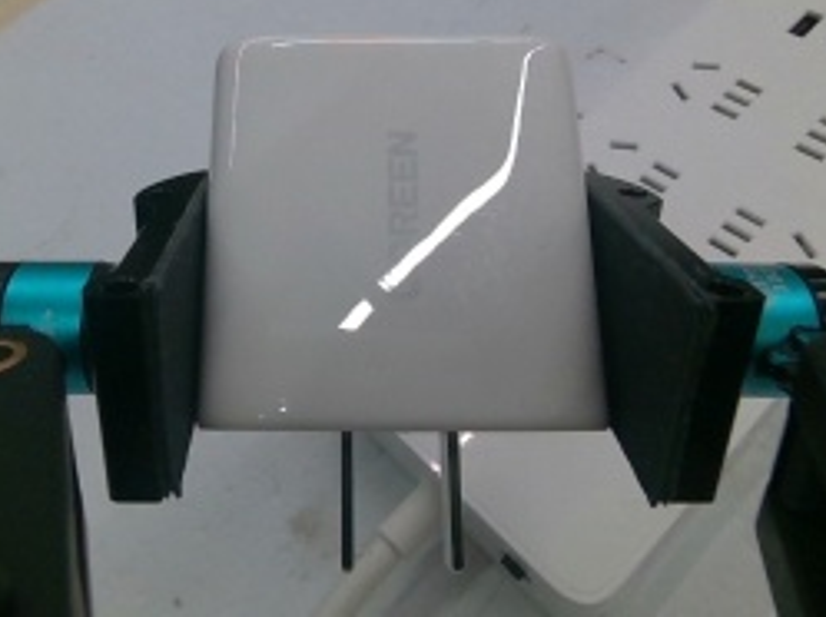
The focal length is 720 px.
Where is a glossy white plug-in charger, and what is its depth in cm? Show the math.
Location: (399, 316)
Edges: (403, 41), (403, 429)
Size in pixels = 429 - 41 = 388 px
Physical size ~ 4.2 cm
Distance = focal length * physical size / size in pixels = 720 * 4.2 / 388 = 7.8 cm
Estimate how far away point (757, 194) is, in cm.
19.6
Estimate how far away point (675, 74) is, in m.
0.23
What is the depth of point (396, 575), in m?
0.19
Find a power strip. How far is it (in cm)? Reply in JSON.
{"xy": [807, 121], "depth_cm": 20.6}
